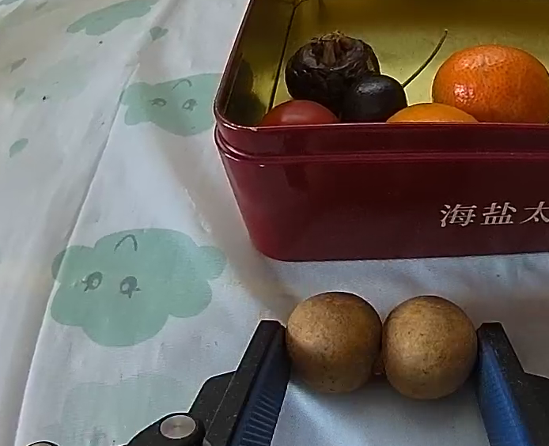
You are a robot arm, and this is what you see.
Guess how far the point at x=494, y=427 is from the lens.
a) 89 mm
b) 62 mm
a

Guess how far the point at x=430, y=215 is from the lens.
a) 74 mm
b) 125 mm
b

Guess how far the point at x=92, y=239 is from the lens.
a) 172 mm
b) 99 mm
a

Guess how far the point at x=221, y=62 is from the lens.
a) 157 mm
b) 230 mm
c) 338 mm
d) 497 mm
b

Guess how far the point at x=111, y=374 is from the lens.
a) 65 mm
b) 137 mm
b

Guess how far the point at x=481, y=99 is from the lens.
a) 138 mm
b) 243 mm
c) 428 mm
a

